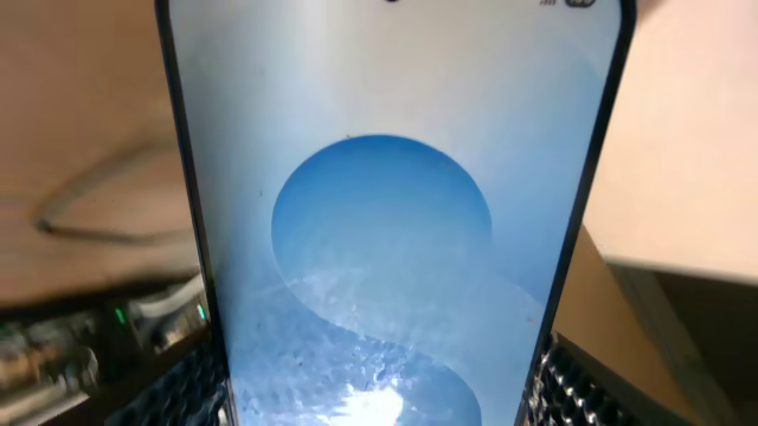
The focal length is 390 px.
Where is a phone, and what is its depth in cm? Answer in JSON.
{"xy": [393, 122], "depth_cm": 7.2}
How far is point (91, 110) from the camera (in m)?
0.171
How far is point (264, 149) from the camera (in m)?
0.075
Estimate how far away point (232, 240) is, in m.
0.081
